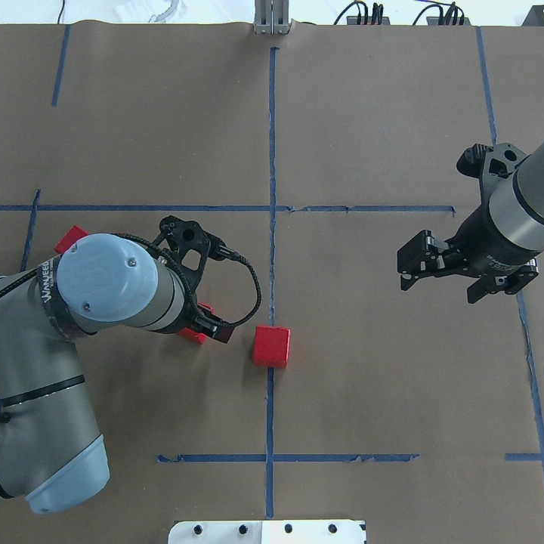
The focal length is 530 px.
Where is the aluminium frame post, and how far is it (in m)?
(270, 17), 0.993 m
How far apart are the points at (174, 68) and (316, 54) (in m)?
0.273
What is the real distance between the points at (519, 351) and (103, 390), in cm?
63.5
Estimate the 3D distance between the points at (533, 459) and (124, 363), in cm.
61.6
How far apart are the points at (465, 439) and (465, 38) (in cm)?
75.0
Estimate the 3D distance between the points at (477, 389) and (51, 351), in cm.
60.1
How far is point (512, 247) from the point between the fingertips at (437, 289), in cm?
15.9
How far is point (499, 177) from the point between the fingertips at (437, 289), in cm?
17.8
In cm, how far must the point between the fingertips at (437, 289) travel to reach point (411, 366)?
17.9
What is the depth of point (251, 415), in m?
0.777
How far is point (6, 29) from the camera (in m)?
1.033
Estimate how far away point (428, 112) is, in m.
0.973
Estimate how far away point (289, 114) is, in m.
0.968
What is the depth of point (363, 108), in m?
0.974
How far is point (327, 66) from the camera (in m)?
1.007
